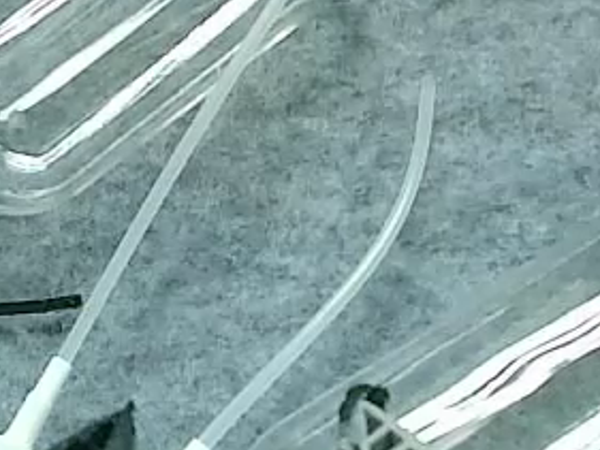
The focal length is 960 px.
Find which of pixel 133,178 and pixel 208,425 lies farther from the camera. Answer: Pixel 133,178.
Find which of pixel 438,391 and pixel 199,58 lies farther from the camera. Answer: Pixel 199,58.
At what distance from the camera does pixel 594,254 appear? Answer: 0.187 metres.
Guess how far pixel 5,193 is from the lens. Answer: 0.200 metres.
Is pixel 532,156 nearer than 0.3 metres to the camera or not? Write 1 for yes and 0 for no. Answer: 1
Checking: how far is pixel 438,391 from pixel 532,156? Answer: 0.052 metres.
